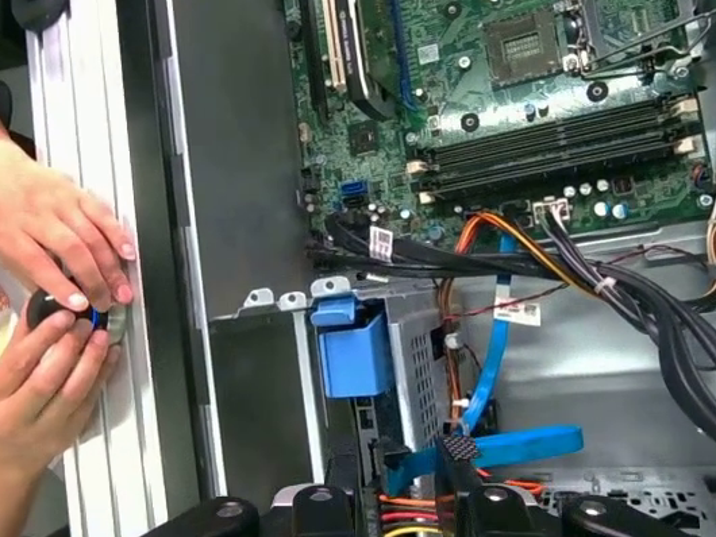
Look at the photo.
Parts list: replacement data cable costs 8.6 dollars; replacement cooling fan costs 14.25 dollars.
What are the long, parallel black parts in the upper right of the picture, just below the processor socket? Memory (RAM) slots
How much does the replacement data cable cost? The replacement data cable costs 8.6 dollars.
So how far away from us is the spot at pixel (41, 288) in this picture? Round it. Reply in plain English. Estimated at 43 cm.
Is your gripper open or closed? Open
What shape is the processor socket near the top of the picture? It is roughly square.
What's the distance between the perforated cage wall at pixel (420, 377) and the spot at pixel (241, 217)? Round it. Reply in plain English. Looks like 12 cm.
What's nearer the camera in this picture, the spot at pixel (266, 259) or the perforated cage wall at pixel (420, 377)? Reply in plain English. That's the perforated cage wall at pixel (420, 377).
